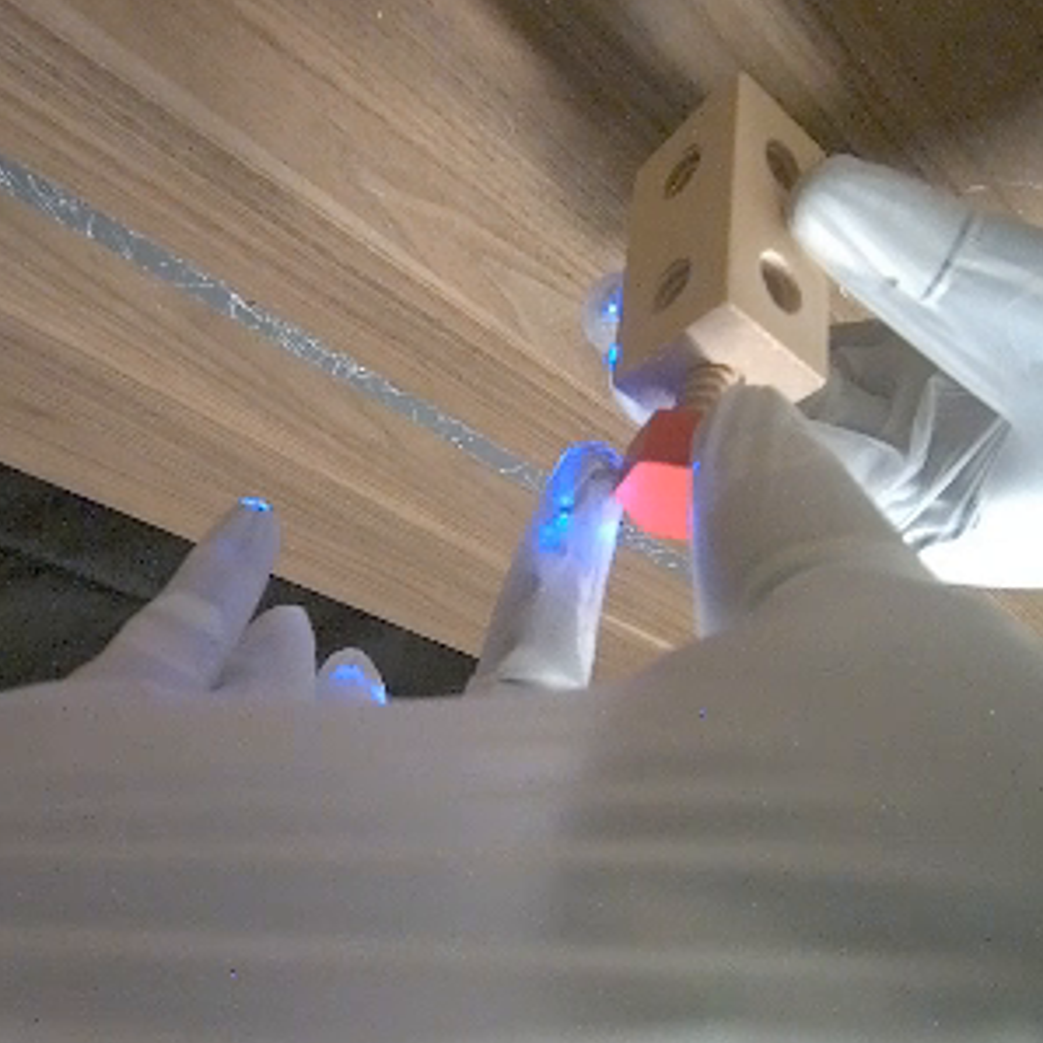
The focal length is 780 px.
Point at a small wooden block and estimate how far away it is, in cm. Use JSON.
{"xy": [729, 295], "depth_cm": 14.3}
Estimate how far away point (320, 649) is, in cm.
66.9
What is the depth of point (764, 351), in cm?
14.9
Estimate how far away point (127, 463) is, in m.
0.51
